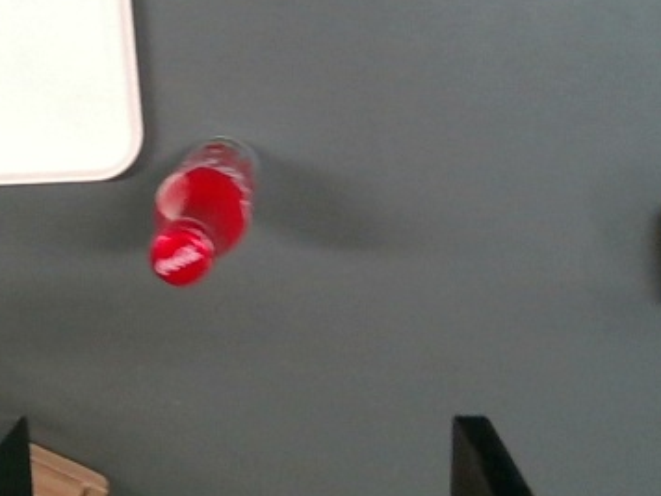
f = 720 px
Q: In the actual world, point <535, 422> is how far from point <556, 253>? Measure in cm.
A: Around 13.3 cm.
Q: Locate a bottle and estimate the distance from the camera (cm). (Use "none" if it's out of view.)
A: <195, 214>, 34.2 cm
